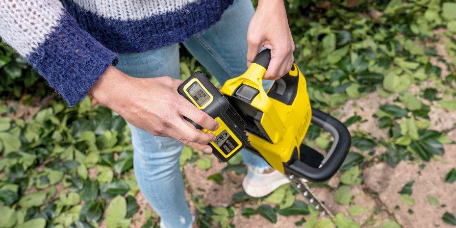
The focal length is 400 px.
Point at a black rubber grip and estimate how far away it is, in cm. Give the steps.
Position in the image: (335, 150)
Edge pixels: (310, 180), (340, 121)
Size in the image = √((340 - 310)² + (180 - 121)²) = 66 px
Physical size ≈ 11.3 cm
Distance from the camera = focal length · physical size / size in the image = 400 · 11.3 / 66 = 68.5 cm
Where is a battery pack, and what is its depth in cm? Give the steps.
Position in the image: (218, 112)
Edge pixels: (191, 75), (238, 151)
Size in the image = √((238 - 191)² + (151 - 75)²) = 89 px
Physical size ≈ 12.9 cm
Distance from the camera = focal length · physical size / size in the image = 400 · 12.9 / 89 = 58.0 cm
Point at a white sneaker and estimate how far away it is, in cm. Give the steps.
Position in the image: (262, 182)
Edge pixels: (242, 184), (288, 179)
Size in the image = √((288 - 242)² + (184 - 179)²) = 46 px
Physical size ≈ 11.2 cm
Distance from the camera = focal length · physical size / size in the image = 400 · 11.2 / 46 = 97.4 cm
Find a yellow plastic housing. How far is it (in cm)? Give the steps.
Position in the image: (276, 116)
Edge pixels: (254, 63), (290, 158)
Size in the image = √((290 - 254)² + (158 - 63)²) = 102 px
Physical size ≈ 16.9 cm
Distance from the camera = focal length · physical size / size in the image = 400 · 16.9 / 102 = 66.3 cm
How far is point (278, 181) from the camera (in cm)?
96.9
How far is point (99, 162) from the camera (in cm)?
112.8
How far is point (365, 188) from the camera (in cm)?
95.8
